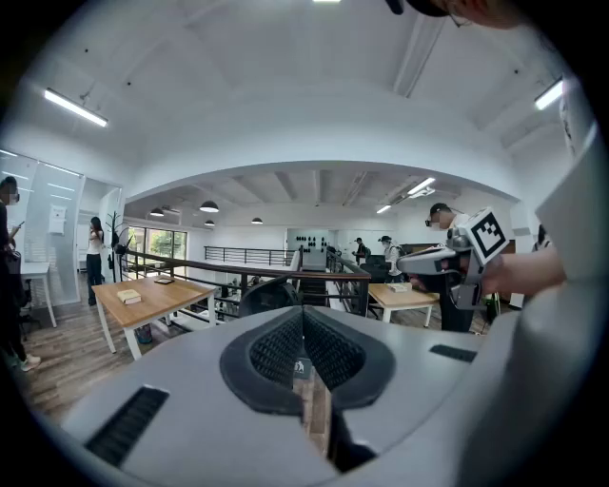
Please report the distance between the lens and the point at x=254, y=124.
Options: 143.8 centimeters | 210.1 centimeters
143.8 centimeters
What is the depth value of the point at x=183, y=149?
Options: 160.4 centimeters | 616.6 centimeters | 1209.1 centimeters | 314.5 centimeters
160.4 centimeters
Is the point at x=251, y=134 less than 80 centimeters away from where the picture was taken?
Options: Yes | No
No
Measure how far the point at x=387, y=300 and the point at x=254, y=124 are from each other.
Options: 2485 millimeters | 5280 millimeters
2485 millimeters
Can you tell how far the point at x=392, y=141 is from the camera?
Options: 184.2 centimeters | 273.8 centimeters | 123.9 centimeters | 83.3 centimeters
123.9 centimeters
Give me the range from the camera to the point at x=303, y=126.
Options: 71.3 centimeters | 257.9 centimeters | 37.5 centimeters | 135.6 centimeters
135.6 centimeters
